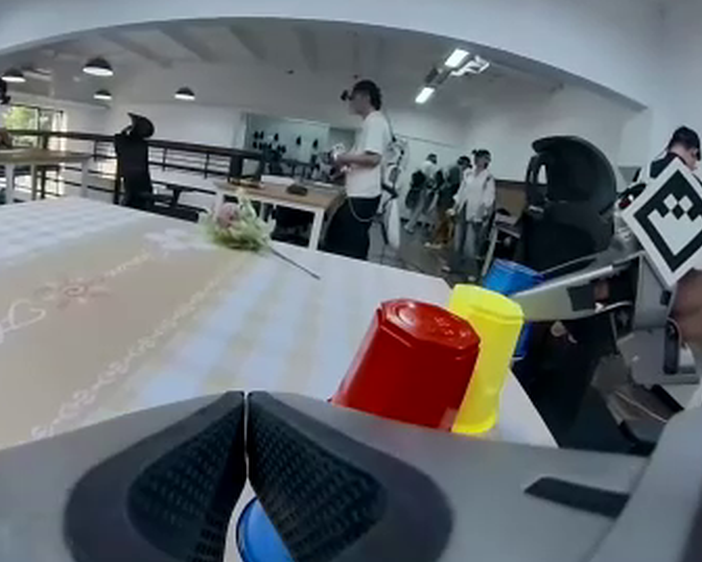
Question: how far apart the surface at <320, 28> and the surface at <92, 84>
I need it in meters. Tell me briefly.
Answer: Roughly 3.77 meters in a straight line.

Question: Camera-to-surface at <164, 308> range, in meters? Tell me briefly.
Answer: Depth: 0.36 meters.

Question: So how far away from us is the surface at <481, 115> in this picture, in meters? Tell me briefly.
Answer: 4.42 meters, roughly.

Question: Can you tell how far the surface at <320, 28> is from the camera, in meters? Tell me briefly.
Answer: The camera is 2.08 meters from the surface at <320, 28>.

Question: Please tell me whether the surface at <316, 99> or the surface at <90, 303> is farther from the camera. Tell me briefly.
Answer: The surface at <316, 99> is deeper.

